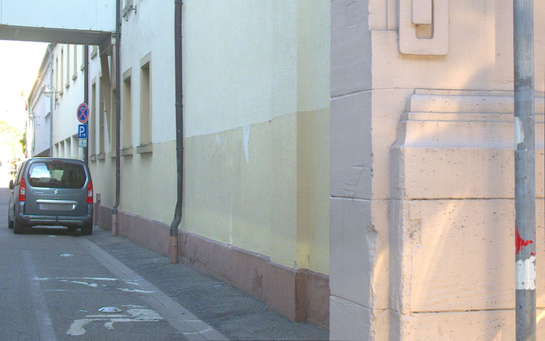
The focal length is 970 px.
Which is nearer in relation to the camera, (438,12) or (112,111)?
(438,12)

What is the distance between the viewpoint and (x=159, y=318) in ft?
29.4

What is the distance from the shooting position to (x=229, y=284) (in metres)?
11.1

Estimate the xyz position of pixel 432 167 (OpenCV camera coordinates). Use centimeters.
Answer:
(50, 0, 300)

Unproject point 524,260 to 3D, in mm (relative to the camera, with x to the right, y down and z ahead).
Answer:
(715, 260, 2740)

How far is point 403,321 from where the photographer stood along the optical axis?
2.97 metres

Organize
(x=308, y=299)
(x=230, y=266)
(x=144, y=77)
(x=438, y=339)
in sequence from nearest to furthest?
(x=438, y=339)
(x=308, y=299)
(x=230, y=266)
(x=144, y=77)

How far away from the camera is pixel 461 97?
10.2ft

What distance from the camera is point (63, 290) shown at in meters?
10.9

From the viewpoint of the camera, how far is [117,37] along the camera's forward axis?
2170cm

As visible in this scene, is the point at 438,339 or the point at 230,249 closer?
the point at 438,339

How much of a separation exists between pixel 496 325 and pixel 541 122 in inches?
26.1

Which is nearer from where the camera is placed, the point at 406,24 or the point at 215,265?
the point at 406,24

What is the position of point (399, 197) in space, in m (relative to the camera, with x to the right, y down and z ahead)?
(0.40, 0.10, 3.03)

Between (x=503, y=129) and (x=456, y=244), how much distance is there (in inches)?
15.7

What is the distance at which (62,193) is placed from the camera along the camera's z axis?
22140 mm

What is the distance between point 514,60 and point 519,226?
54cm

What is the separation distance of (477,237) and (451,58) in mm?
561

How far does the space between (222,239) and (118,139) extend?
39.9 feet

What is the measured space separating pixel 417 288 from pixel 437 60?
0.71 meters

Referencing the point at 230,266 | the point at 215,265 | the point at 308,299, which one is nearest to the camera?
the point at 308,299

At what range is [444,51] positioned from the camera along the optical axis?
3068 mm

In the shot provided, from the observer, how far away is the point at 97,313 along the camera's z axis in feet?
30.0
